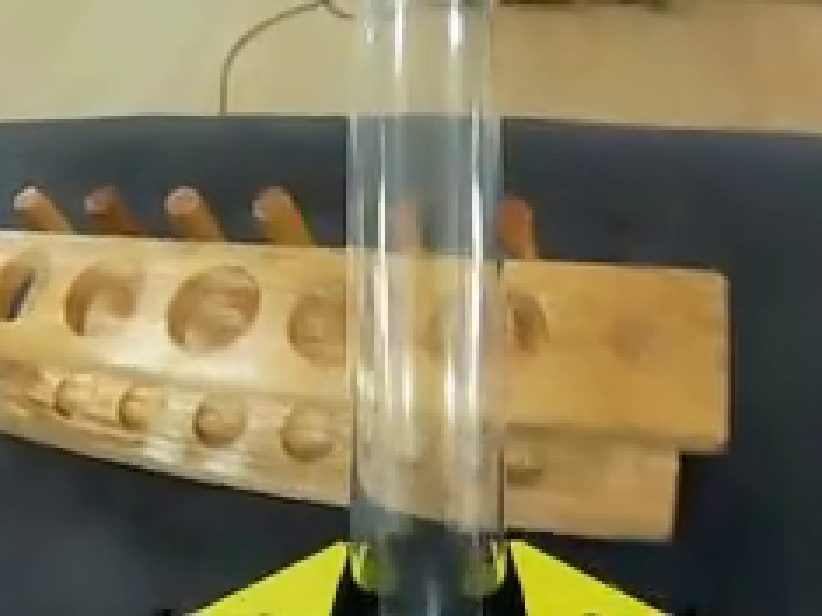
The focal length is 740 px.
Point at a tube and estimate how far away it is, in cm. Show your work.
Location: (421, 106)
Edges: (355, 462), (501, 462)
Span in the image = 501 − 355 = 146 px
True span ≈ 2.0 cm
Distance from the camera = focal length × true span / span in the image = 740 × 2.0 / 146 = 10.1 cm
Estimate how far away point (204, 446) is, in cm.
21.4
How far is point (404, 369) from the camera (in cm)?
9.8
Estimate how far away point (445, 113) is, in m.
0.102
